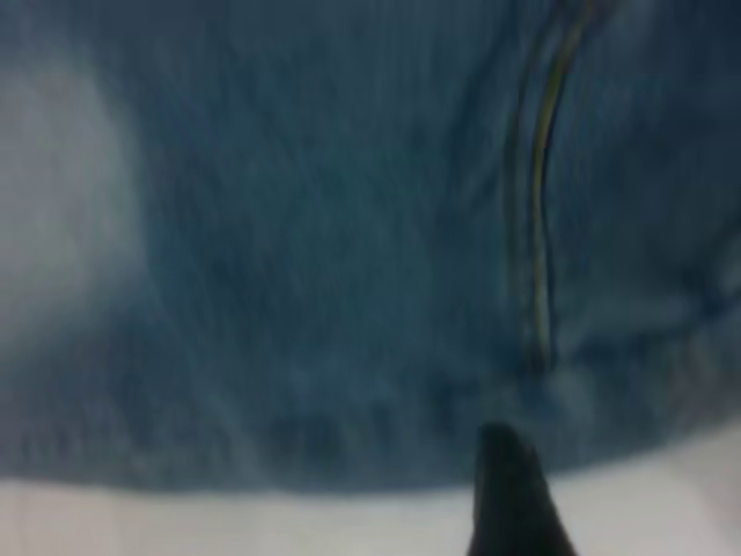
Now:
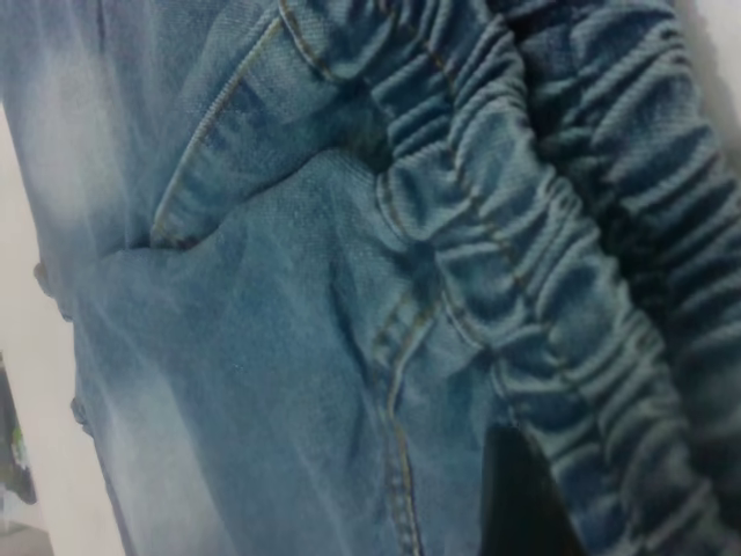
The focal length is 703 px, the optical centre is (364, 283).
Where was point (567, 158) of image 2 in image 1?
out of view
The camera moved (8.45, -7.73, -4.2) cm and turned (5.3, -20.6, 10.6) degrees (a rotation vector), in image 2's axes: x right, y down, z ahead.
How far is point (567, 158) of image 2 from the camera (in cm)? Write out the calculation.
In image 1: out of view, so can't triangulate
Depth by eye ≈ 13.5 cm
